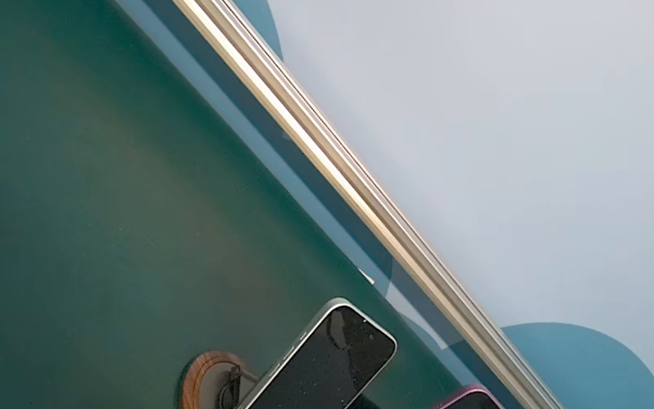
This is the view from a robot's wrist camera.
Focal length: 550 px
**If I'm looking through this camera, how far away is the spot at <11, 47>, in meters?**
0.384

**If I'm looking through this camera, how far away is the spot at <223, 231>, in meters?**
0.484

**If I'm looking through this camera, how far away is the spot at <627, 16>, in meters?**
0.504

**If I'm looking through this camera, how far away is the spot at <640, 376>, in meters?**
0.723

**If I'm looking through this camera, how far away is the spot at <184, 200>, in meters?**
0.462

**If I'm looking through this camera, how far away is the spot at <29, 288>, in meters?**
0.312

